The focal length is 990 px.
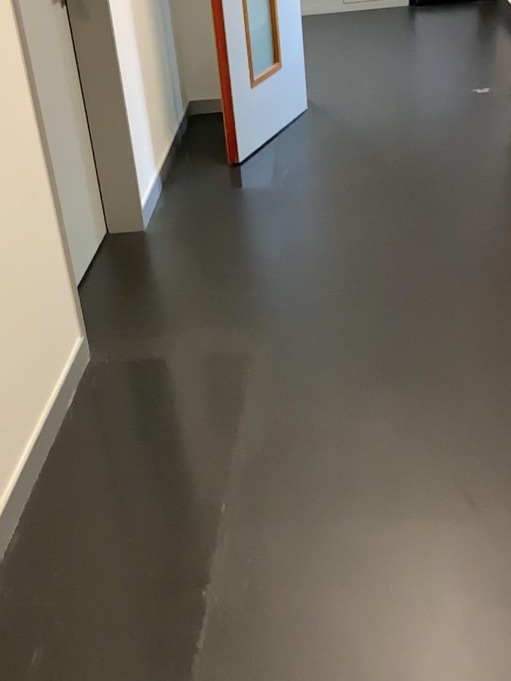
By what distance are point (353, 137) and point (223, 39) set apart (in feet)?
2.73

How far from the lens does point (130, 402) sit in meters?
2.85

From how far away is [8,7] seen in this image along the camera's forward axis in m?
2.60

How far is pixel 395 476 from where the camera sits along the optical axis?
2.42m

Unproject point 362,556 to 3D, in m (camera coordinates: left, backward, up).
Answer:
(-0.23, -2.18, -0.47)

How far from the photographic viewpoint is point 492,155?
435cm

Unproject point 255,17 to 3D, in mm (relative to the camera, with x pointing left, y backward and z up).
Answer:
(-2, -4616, 1534)

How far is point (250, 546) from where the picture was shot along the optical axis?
2.25m

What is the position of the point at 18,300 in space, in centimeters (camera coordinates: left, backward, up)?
(61, -255, 10)

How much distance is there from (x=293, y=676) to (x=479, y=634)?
371mm

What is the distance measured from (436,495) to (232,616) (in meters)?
0.58

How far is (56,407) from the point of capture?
2811mm

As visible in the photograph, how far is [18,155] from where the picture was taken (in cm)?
259

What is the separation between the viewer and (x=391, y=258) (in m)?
3.51

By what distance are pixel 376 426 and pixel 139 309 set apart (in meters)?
1.07

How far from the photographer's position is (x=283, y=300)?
3309mm
